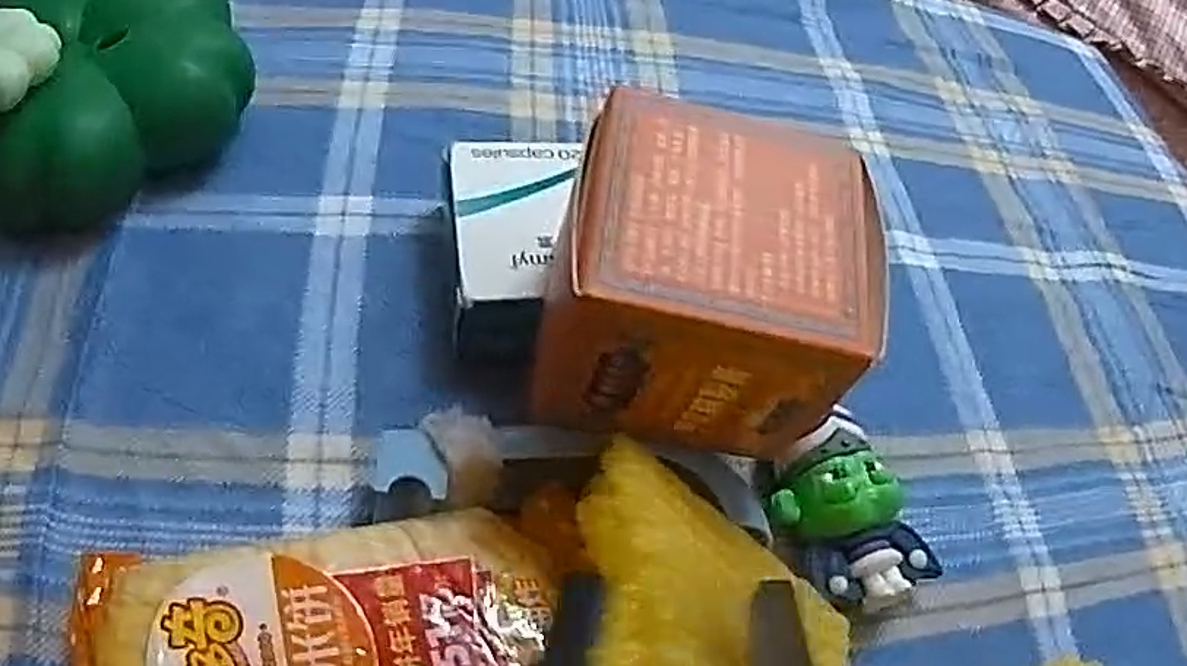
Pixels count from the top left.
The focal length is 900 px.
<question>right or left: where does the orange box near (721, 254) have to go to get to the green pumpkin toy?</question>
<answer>Left.</answer>
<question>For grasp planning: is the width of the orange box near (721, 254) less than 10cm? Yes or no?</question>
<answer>Yes.</answer>
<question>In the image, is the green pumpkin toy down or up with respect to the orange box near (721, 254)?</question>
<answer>Up.</answer>
